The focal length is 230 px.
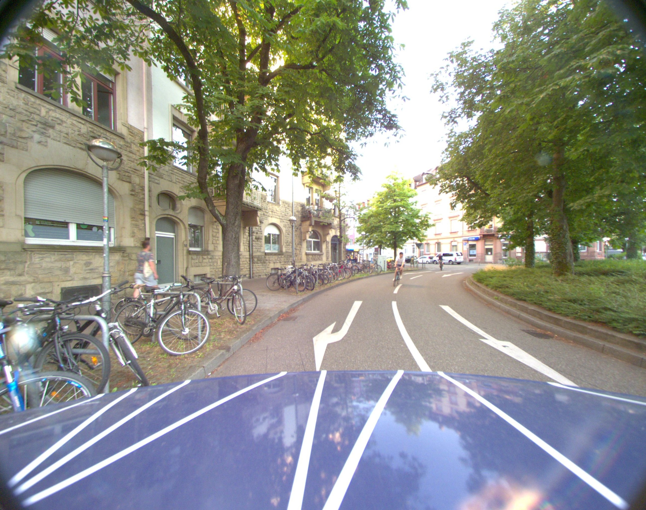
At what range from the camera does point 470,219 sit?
49.1 feet

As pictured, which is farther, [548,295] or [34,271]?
[548,295]

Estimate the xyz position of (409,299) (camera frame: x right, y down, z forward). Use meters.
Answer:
(3.24, 1.58, 8.62)

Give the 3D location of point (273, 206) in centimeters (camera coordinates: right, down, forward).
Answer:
(-350, -354, 1559)

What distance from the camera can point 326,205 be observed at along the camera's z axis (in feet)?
69.3

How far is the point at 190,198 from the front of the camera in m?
6.29

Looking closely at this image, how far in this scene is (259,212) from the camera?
1341 cm

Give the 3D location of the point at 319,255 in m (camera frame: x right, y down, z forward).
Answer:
(-0.46, -0.19, 20.19)

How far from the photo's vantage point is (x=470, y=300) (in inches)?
337

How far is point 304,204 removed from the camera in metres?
18.8

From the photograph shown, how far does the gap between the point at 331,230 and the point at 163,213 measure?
13836 millimetres

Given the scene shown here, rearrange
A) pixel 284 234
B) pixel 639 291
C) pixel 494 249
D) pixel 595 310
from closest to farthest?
pixel 595 310
pixel 639 291
pixel 284 234
pixel 494 249

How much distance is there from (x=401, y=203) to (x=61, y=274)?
77.3 ft

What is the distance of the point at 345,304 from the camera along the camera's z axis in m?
8.01

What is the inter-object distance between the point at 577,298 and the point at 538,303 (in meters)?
0.87

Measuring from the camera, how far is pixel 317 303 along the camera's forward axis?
8.26 meters

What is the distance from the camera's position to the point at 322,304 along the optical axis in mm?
8104

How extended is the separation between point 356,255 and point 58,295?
35.6 meters

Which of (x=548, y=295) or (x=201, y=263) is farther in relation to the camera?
(x=201, y=263)

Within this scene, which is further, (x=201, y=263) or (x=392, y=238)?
(x=392, y=238)

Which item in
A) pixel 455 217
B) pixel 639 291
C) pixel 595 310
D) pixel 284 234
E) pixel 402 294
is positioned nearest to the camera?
pixel 595 310

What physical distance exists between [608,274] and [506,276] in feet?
10.5

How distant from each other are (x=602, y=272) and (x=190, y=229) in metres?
17.5
